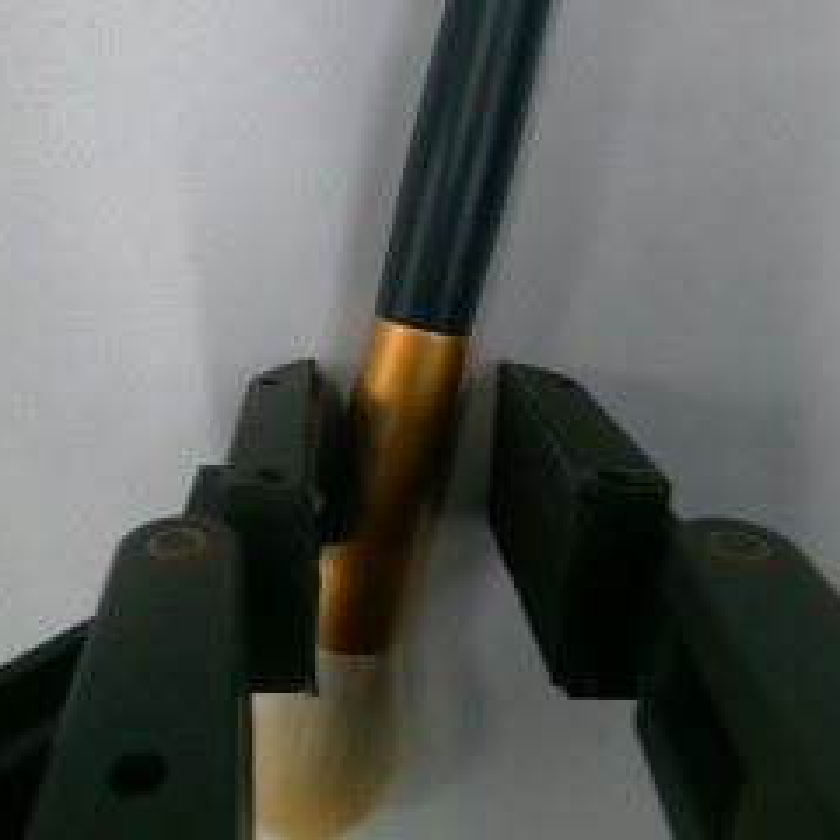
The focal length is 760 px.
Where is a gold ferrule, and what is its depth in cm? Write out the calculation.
Position in the image: (407, 386)
Edges: (353, 651), (417, 332)
Span in the image = √((417 − 353)² + (651 − 332)²) = 325 px
True span ≈ 4.0 cm
Distance from the camera = focal length × true span / span in the image = 760 × 4.0 / 325 = 9.4 cm
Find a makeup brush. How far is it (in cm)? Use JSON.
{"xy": [330, 733], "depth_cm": 9.6}
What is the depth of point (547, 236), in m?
0.101
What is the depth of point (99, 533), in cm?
11.5
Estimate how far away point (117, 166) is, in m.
0.100
